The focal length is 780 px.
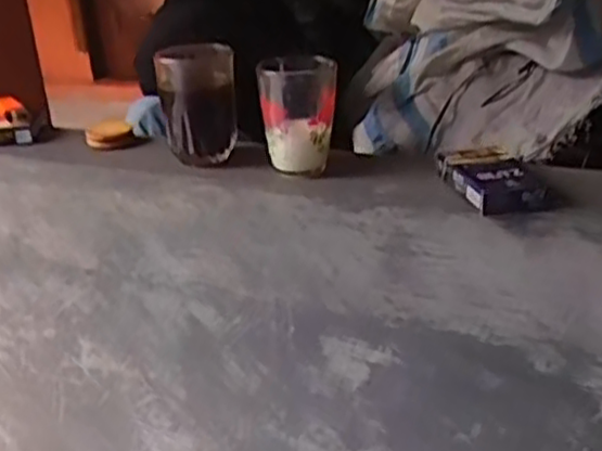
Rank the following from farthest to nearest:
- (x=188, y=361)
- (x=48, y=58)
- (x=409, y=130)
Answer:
(x=48, y=58), (x=409, y=130), (x=188, y=361)

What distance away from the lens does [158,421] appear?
0.82m

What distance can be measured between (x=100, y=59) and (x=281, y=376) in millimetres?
2150

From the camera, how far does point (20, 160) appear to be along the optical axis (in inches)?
29.80

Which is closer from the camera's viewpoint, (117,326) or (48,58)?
(117,326)

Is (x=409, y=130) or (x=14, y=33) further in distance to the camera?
(x=409, y=130)

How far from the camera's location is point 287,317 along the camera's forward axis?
0.70 metres

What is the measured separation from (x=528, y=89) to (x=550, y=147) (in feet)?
0.47

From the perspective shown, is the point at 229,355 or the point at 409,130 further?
the point at 409,130

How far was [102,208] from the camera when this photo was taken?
735mm

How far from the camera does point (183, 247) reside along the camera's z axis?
2.344 ft

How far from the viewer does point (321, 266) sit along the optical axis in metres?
0.66

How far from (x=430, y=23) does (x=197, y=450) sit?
1490 millimetres

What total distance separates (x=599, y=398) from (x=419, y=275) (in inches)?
6.42

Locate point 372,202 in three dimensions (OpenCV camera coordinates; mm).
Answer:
(58, -19, 634)

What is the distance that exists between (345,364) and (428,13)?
1506mm

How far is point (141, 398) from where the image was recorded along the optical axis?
0.82 m

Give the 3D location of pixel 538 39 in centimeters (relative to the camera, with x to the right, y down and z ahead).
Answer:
(56.3, -44.1, 188.0)

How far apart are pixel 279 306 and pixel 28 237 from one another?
283mm

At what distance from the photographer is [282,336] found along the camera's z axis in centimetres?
71.0

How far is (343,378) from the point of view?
70.1 centimetres

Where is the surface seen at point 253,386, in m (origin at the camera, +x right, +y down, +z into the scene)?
(-0.046, 0.155, 0.749)

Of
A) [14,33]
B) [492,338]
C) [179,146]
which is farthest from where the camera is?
[14,33]
